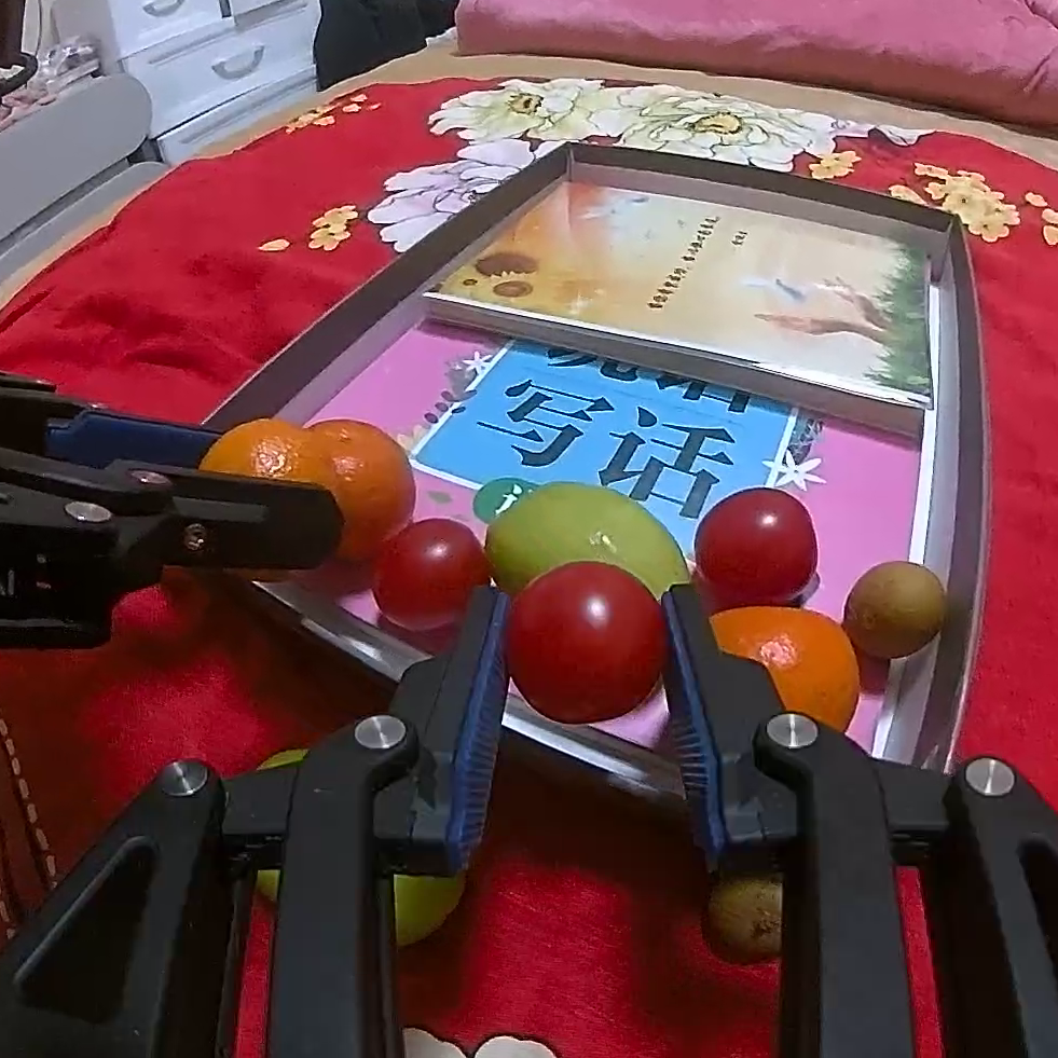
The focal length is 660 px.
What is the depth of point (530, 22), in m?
0.680
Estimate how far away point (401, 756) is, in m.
0.074
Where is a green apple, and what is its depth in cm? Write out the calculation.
Position in the image: (563, 524)
Opposite edges: (487, 537), (675, 541)
Size in pixels = sqrt((675 - 487)^2 + (541 - 537)^2) = 188 px
Physical size: about 4.5 cm
Distance = focal length * physical size / size in pixels = 660 * 4.5 / 188 = 15.8 cm
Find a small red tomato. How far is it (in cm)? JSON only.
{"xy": [587, 641], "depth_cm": 10.3}
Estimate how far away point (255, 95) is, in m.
1.203
